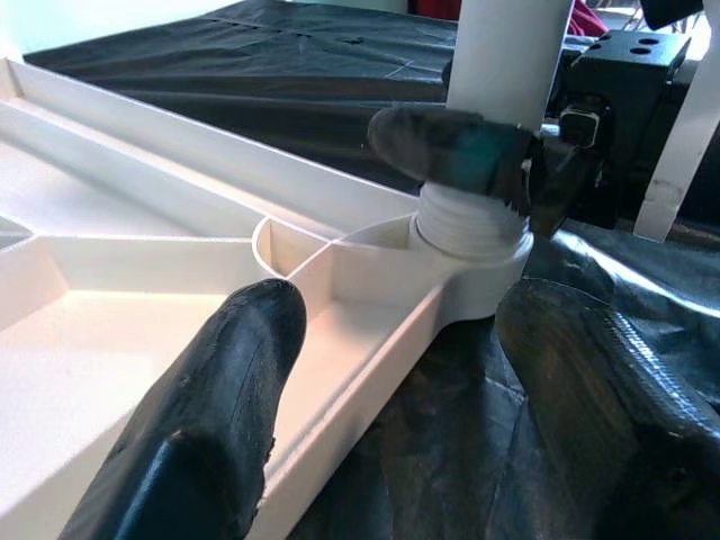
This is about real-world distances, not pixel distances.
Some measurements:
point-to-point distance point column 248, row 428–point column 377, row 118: 0.123 m.
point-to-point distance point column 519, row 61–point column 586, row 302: 0.090 m.
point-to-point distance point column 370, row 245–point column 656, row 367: 0.130 m.
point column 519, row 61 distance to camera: 0.136 m.
